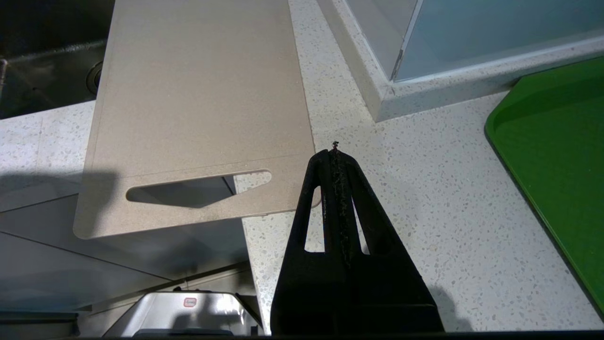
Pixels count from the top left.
What is the Euclidean distance between the spot at <223, 117> and the cutting board at <198, 99>? Measure in centimetres.

4.2 centimeters

Distance of the cutting board at <198, 99> from the lens? Measure in centimetres.

36.2 centimeters

Let me know the depth of the spot at <223, 117>. Measure in centimetres.

35.1 centimeters

How far off is the spot at <558, 116> from whoever took this picture? Measure in centimetres.

34.7 centimeters

how far is the spot at <459, 253> from the spot at <95, 157> in real life
Measure in centimetres.

38.9 centimeters

Estimate depth: the spot at <152, 98>. Measure in centimetres.

36.4 centimeters

Guess how far the spot at <459, 253> is from the lens. Measure in centimetres.

28.2 centimeters

